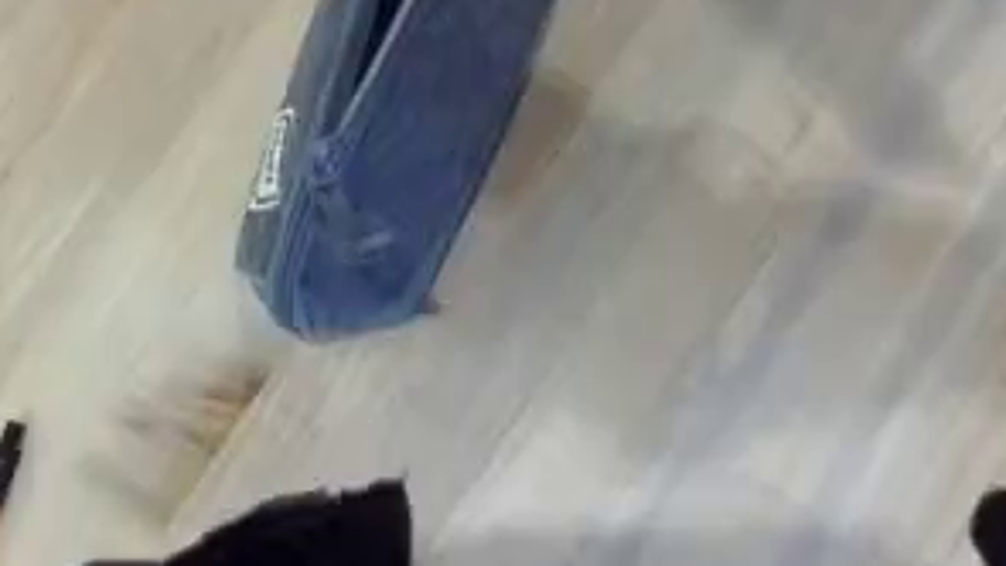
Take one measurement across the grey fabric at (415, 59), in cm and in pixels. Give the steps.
Physical size ≈ 8.0 cm
Edges: (311, 21), (515, 97)
Size in the image = √((515 - 311)² + (97 - 21)²) = 218 px
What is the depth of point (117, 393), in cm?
49.6
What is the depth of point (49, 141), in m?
0.517
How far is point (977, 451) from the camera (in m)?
0.452
